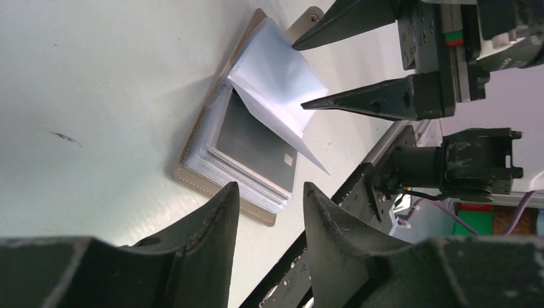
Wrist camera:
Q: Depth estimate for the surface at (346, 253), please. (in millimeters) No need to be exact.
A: 58
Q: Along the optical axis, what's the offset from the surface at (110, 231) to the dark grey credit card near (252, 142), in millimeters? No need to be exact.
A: 48
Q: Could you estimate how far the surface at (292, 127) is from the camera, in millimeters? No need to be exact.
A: 255
